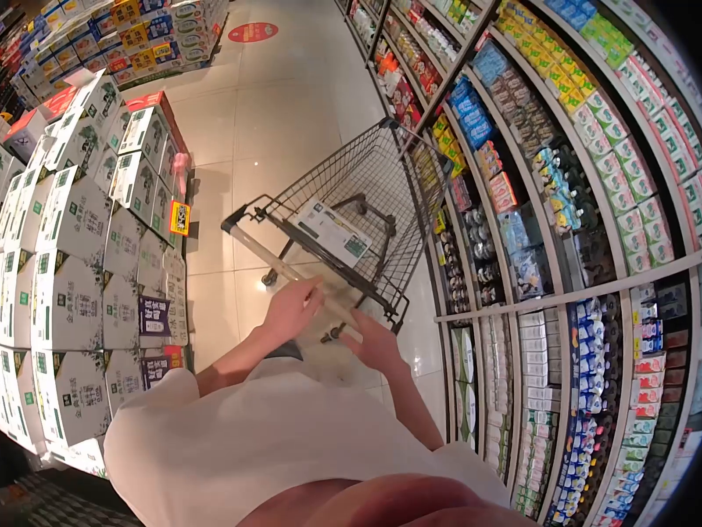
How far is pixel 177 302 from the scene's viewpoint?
1180 millimetres

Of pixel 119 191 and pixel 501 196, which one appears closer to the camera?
pixel 119 191

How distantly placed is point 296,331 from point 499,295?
105.8 centimetres

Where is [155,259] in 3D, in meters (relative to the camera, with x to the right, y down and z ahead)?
(-0.863, -0.018, 0.980)

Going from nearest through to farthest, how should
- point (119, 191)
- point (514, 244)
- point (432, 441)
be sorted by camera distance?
point (432, 441) → point (119, 191) → point (514, 244)

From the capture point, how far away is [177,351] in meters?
1.04

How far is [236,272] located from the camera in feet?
4.75

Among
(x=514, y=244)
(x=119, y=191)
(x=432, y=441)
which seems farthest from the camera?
(x=514, y=244)

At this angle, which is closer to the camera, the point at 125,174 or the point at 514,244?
the point at 125,174

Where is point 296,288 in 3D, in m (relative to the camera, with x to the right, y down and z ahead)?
(-0.107, 0.049, 0.523)

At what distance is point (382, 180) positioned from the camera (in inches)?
48.58

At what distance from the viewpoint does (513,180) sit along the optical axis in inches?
39.21

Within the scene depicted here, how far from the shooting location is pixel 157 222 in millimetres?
990

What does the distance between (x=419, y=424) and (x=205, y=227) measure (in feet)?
4.95

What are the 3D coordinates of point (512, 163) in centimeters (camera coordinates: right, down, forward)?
(69.9, -42.2, 95.4)

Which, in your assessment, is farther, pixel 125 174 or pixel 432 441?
pixel 125 174

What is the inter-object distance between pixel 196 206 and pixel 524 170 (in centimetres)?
175.0

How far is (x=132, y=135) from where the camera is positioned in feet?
2.56

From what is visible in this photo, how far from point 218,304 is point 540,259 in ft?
5.21

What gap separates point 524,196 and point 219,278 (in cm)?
160.8

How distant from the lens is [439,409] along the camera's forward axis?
150.6 cm

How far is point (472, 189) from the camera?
4.260 ft

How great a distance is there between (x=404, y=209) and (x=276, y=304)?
87.5 centimetres
